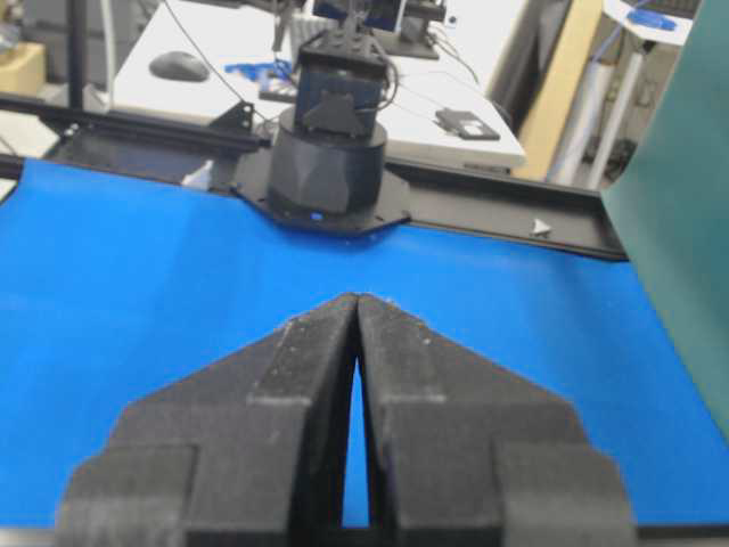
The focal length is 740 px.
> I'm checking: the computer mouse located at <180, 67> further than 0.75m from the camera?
Yes
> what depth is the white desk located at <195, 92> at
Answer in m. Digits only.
1.031
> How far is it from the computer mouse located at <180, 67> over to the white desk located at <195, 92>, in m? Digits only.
0.063
